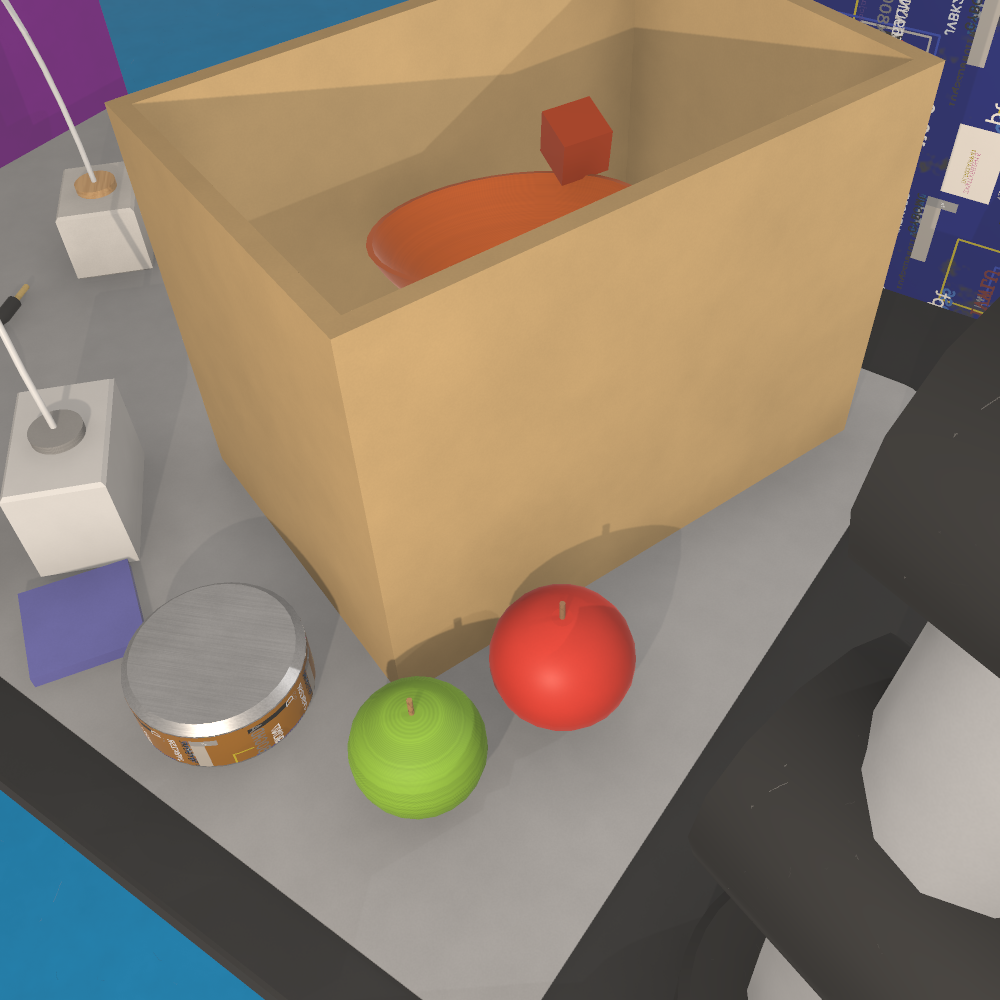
<question>Work out how far the can at (x=219, y=674) is from the camera's viewpoint.
(A) 21 centimetres (B) 49 centimetres (C) 13 centimetres (D) 32 centimetres</question>
<answer>(B)</answer>
<question>Work out how far the spot at (x=670, y=481) is from the camera's viewpoint.
(A) 117 centimetres (B) 12 centimetres (C) 25 centimetres (D) 54 centimetres</question>
<answer>(D)</answer>
<question>Work out how far the spot at (x=98, y=21) is from the camera's viewpoint.
(A) 102 centimetres (B) 56 centimetres</question>
<answer>(A)</answer>
<question>Work out how far the plug at (x=12, y=305) is from the camera's viewpoint.
(A) 72 centimetres (B) 134 centimetres</question>
<answer>(A)</answer>
<question>Work out how far the spot at (x=367, y=6) is from the camera's viewpoint.
(A) 257 centimetres (B) 404 centimetres</question>
<answer>(A)</answer>
